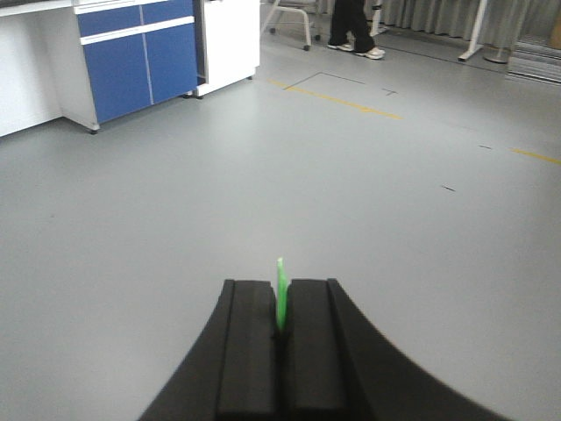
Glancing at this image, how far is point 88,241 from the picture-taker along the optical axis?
1.665 metres

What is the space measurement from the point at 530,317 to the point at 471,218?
557 mm

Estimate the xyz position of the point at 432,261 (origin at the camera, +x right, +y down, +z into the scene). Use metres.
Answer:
(0.586, 0.245, 1.674)

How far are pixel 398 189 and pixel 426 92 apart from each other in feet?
4.893

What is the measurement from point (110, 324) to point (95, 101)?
1.388 meters

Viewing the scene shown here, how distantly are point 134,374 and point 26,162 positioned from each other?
141.9 centimetres

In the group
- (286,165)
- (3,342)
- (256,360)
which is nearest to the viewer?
(256,360)

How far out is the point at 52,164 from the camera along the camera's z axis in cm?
213.4

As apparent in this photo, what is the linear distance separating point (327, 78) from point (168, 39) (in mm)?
1366

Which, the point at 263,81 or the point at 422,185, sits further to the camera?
the point at 263,81

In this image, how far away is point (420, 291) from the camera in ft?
5.043

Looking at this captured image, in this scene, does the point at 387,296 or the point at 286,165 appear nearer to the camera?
the point at 387,296

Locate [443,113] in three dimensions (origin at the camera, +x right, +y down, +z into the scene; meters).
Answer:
(1.102, -0.574, 2.943)

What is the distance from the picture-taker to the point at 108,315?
1372 millimetres

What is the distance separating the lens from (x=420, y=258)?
1.685 metres

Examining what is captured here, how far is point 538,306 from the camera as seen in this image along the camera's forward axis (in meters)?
1.506

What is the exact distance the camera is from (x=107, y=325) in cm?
134.0

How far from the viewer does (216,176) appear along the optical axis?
2.114m

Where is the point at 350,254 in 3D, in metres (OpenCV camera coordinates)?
(0.271, 0.220, 1.678)

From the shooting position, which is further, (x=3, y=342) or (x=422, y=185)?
(x=422, y=185)

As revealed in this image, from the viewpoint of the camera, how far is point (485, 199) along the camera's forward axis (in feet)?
6.763

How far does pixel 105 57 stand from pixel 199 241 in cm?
120.1

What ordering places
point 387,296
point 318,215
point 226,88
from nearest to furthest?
point 387,296 < point 318,215 < point 226,88
